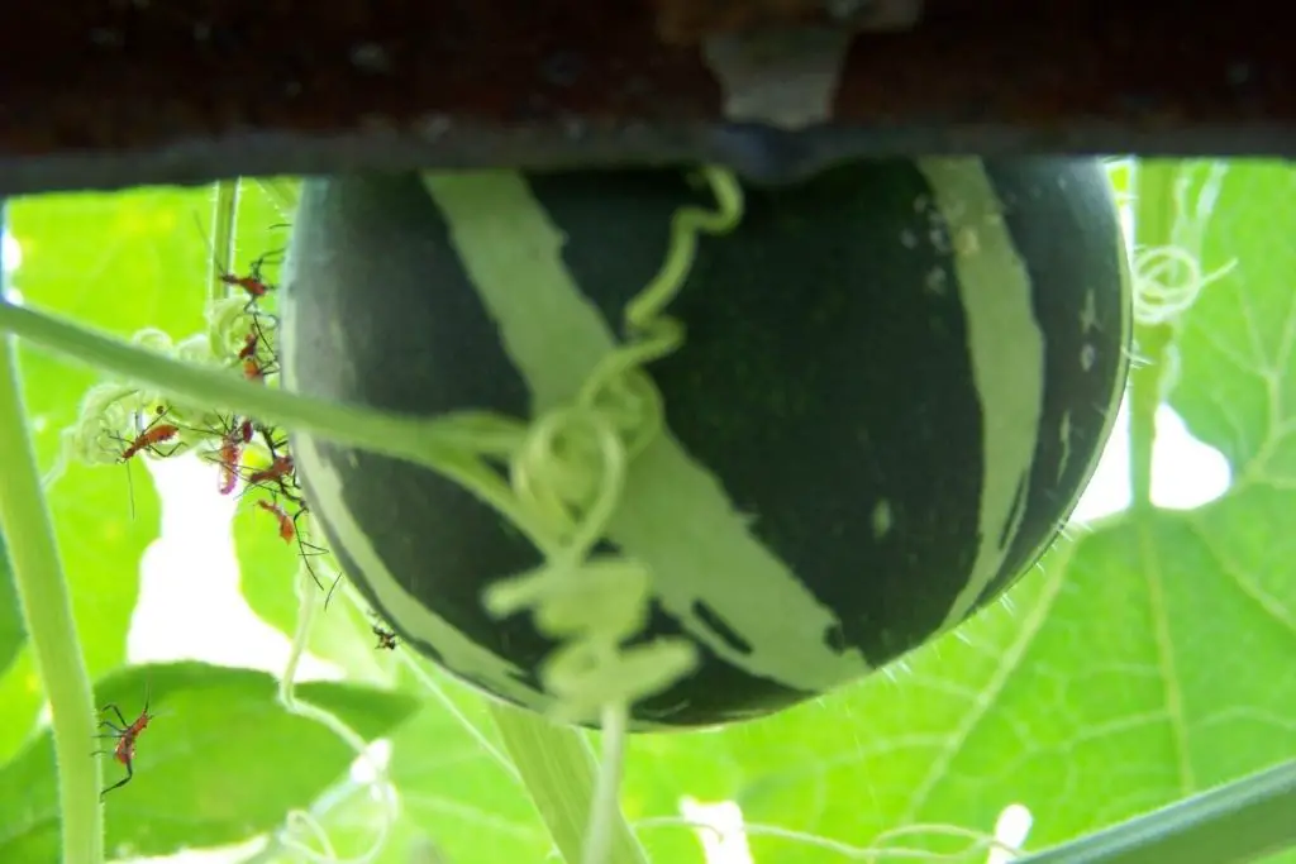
What distance separates the striped green squash near (775, 391) from the thin twisting vine near (591, 495)? Use millimetres. Tell me briefly.
=> roughly 36 millimeters
The striped green squash near (775, 391) — how long is it? Use millimetres. Answer in a sentence.
=> It's about 121 millimeters long.
